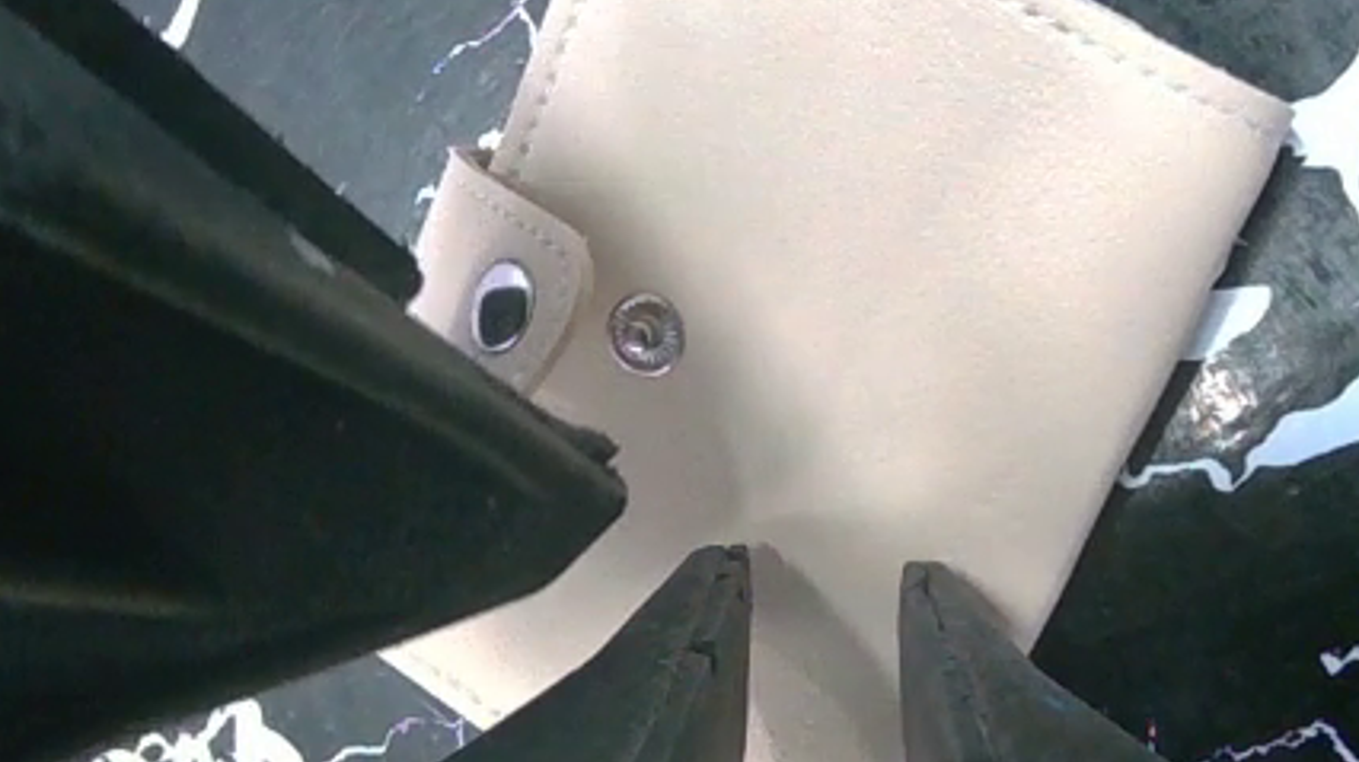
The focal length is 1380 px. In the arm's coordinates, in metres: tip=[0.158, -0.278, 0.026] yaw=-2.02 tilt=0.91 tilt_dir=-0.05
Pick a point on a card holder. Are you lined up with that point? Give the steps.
Card holder: pixel (821, 250)
Spot straight below the gripper: (817, 588)
Gap right in the image: about 0.003 m
Gap up in the image: about 0.036 m
Image right, in the arm's axes = (cos(yaw), sin(yaw)) = (cos(-2.02), sin(-2.02)) = (-0.434, -0.901)
Image up, in the arm's axes = (-sin(yaw), cos(yaw)) = (0.901, -0.434)
Move = gap right * image right + gap up * image up = 0.003 * (-0.434, -0.901) + 0.036 * (0.901, -0.434) = (0.031, -0.018) m
New position = tip + move = (0.158, -0.278) + (0.031, -0.018) = (0.189, -0.296) m
Length of the move = sqrt(0.031^2 + (-0.018)^2) = 0.036 m
Lined up (within 0.02 m)? 0.036 >= 0.02, so no
